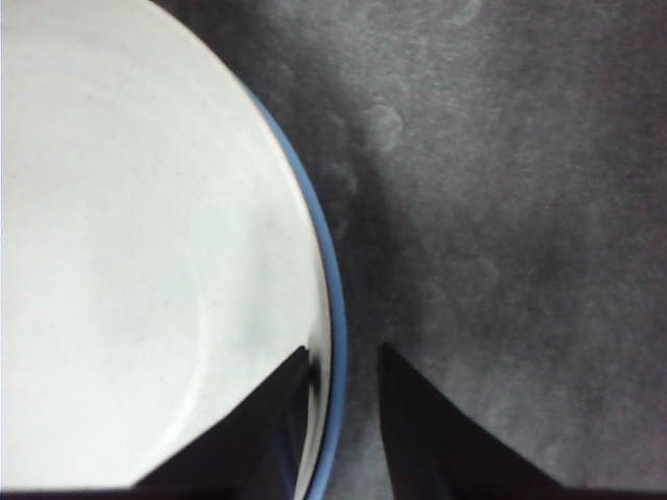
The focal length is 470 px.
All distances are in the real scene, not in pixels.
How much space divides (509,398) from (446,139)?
0.076 metres

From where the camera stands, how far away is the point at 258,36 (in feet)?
0.500

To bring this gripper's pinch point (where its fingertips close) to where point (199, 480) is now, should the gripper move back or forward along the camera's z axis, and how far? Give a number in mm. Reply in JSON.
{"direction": "back", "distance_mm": 55}

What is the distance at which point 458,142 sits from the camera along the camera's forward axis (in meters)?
0.138

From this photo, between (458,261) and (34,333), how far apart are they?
134 mm

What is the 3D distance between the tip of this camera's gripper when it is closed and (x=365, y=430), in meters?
0.029

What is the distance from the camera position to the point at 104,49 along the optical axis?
0.139 metres

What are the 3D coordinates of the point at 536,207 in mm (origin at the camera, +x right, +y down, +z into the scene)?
(54, -11, 132)

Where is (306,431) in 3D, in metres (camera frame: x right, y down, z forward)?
(-0.009, 0.046, 0.117)

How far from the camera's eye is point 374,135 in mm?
143

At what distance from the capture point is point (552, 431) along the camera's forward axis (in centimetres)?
12.8

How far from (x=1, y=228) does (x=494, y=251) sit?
156 millimetres

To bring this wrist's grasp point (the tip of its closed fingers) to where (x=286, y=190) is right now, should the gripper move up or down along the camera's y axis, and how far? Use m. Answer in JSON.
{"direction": "up", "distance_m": 0.045}

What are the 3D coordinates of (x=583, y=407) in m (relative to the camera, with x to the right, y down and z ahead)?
(0.065, 0.043, 0.127)

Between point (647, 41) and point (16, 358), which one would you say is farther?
point (16, 358)

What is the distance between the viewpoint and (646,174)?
127 millimetres

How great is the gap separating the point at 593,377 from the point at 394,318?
0.055 meters

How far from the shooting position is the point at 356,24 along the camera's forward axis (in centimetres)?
14.6

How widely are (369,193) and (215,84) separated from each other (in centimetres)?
5.3

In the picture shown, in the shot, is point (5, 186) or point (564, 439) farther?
point (5, 186)

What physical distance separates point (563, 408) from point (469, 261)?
4.6 cm

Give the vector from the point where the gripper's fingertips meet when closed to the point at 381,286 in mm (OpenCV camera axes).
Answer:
(11, -18, 17)

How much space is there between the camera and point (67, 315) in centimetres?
14.9

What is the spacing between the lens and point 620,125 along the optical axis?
0.129 meters

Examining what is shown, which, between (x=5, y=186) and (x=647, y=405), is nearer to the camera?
(x=647, y=405)
